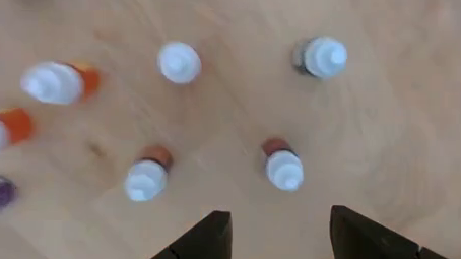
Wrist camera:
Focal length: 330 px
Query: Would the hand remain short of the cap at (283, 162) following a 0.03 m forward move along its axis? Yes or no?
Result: Yes.
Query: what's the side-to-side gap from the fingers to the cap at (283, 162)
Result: Right 0.006 m.
